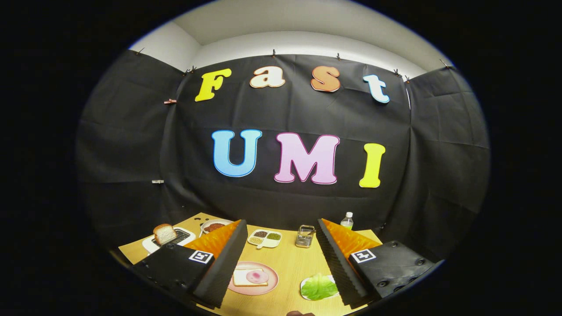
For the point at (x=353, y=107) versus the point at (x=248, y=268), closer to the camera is the point at (x=248, y=268).
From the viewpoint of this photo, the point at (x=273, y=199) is 0.834 meters away.
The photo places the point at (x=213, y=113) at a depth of 0.849 meters.
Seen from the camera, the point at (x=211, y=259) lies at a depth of 0.061 meters.
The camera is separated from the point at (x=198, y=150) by 0.870 meters.
